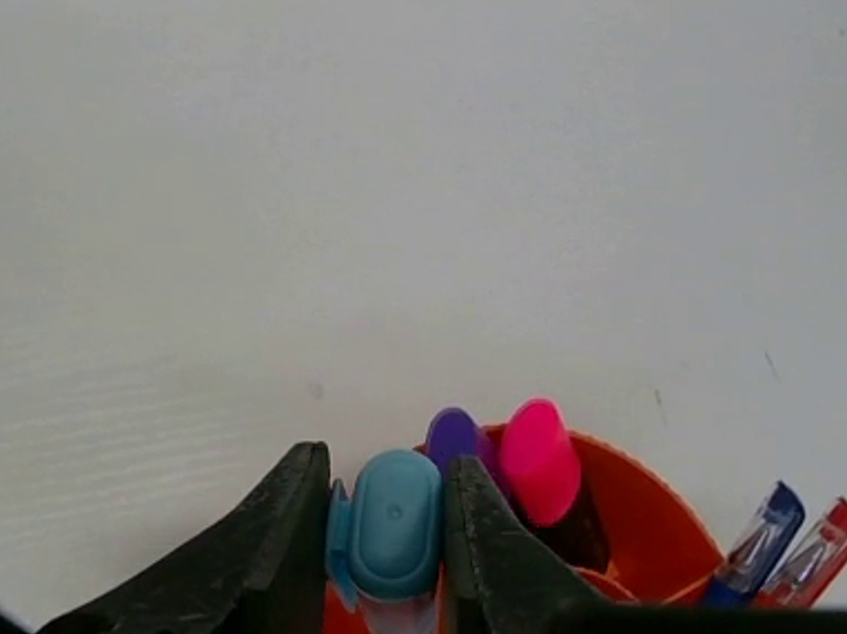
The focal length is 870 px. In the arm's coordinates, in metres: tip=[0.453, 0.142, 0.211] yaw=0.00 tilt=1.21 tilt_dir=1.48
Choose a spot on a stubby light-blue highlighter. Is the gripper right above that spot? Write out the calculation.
Stubby light-blue highlighter: at (386, 535)
Spot straight below the gripper: (385, 473)
Error right in the image ≈ -0.003 m
Error up in the image ≈ -0.013 m
Image right, in the arm's axes = (cos(yaw), sin(yaw)) = (cos(0.00), sin(0.00)) = (1.000, 0.000)
Image up, in the arm's axes = (-sin(yaw), cos(yaw)) = (0.000, 1.000)
Move = error right · image right + error up · image up = -0.003 · (1.000, 0.000) + (-0.013) · (0.000, 1.000) = (-0.003, -0.013) m
Goal = tip + move = (0.453, 0.142) + (-0.003, -0.013) = (0.450, 0.129) m
Length of the move = √((-0.003)² + (-0.013)²) = 0.013 m
Lined up (within 0.02 m)? 0.013 < 0.02, so yes
